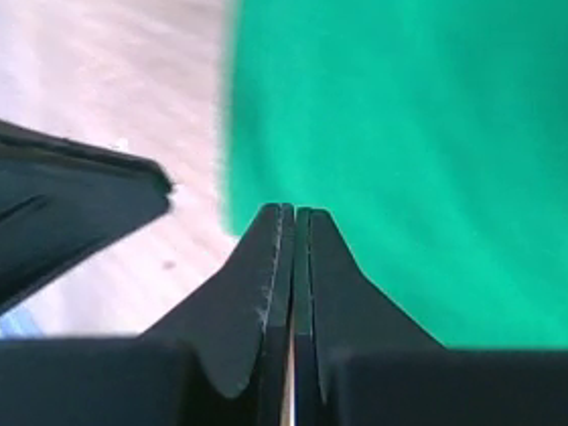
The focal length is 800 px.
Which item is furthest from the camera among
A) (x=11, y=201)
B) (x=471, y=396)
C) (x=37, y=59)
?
(x=37, y=59)

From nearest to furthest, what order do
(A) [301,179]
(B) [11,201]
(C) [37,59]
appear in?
(B) [11,201] < (A) [301,179] < (C) [37,59]

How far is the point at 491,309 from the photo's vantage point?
233mm

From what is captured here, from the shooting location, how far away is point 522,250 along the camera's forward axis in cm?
21.8

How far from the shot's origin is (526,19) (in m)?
0.195

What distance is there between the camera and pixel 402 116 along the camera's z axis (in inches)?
9.45

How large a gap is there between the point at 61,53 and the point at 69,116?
0.043m

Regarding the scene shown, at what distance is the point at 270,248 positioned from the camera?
0.114 m

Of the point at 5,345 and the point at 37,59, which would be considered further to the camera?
the point at 37,59

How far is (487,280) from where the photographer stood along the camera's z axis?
231 millimetres

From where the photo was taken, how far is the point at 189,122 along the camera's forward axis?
1.281 feet

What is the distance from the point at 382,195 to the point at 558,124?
0.236 ft

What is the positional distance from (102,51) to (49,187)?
234mm

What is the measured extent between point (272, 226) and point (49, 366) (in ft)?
0.295

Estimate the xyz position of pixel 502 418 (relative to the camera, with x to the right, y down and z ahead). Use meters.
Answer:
(0.009, 0.008, 0.034)

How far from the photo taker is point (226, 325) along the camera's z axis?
0.087 metres

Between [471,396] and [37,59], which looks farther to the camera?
[37,59]

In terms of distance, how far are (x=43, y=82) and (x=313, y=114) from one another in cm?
34.5

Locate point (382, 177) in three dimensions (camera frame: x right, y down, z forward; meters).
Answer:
(0.032, -0.012, 0.254)

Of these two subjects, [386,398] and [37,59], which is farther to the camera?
[37,59]

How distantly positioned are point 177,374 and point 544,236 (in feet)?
0.611

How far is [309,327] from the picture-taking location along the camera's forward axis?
88mm

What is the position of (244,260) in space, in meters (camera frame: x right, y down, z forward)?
(-0.005, 0.006, 0.109)
